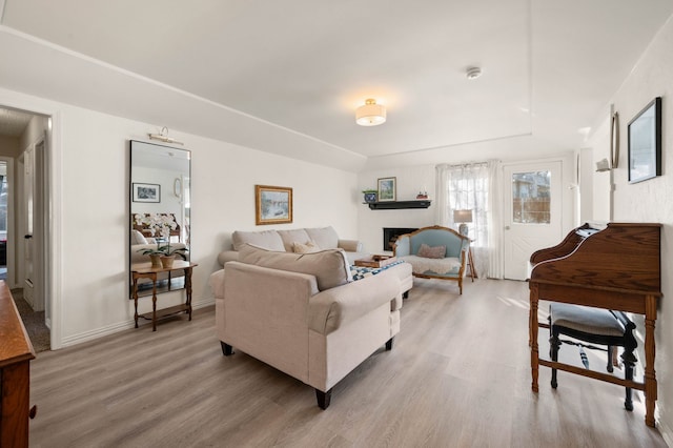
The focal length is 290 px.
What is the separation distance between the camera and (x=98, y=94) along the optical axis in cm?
264

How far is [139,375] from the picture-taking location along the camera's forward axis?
7.13ft

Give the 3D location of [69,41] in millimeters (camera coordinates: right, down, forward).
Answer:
(-1917, -1312, 2072)

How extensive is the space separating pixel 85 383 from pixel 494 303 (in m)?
4.35

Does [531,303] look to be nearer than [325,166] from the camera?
Yes

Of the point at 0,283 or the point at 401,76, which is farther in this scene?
the point at 401,76

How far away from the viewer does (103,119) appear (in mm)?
2930

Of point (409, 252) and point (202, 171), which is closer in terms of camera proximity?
point (202, 171)

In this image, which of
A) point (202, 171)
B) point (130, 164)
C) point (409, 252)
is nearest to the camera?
point (130, 164)

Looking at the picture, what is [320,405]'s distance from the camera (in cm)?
182

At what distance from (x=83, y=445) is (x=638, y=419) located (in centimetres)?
312

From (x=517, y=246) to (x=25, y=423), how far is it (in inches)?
241

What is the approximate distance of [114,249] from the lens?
118 inches

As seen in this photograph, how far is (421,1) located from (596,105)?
104 inches

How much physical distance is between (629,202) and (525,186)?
330 cm

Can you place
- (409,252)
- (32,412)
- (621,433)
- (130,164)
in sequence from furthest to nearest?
(409,252) > (130,164) > (621,433) > (32,412)

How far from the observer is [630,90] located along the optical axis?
7.47 ft

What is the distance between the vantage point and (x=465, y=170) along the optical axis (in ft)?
18.7

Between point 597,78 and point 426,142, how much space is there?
2559mm

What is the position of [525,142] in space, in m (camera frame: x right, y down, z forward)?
(3.03, -1.31, 4.63)

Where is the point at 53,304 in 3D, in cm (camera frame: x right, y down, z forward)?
(-257, 73, 261)

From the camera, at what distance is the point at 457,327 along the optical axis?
10.1 feet

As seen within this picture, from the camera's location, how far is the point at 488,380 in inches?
83.0
